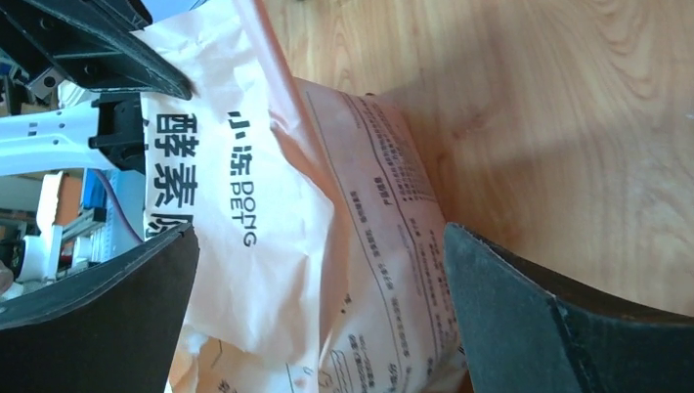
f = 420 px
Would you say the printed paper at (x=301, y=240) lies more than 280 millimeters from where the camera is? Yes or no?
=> No.
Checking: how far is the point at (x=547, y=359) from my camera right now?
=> 8.0 centimeters.
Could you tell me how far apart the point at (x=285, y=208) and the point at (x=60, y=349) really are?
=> 11.8 centimeters.
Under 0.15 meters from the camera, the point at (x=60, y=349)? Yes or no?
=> Yes.
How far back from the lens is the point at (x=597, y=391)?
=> 6.8 centimeters.
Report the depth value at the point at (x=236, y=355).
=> 17.8 centimeters.
